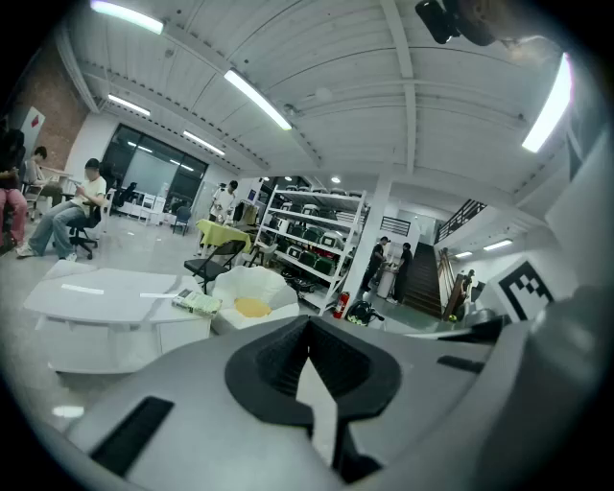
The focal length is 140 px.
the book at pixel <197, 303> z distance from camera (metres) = 0.67
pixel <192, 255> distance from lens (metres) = 2.65
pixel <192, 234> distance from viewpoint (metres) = 4.09
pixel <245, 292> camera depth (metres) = 1.44
